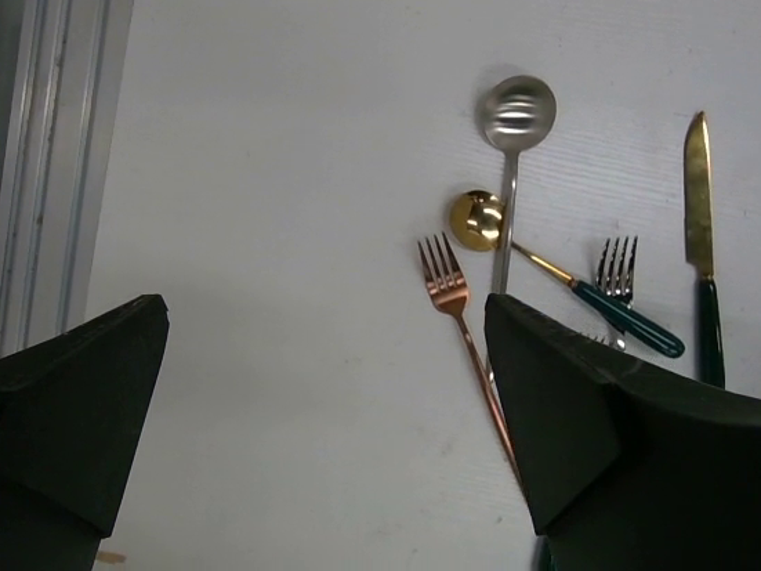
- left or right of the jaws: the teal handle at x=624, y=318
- Right
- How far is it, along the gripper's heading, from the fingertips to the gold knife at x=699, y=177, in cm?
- 18.7 cm
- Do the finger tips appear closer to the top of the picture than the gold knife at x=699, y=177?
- No
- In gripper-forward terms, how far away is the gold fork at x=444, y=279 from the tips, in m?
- 0.139 m
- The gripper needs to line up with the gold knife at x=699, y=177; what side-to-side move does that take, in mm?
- 253 mm to the right
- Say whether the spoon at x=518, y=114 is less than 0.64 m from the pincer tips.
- Yes
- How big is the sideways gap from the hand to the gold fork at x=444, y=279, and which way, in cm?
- 7.8 cm to the right
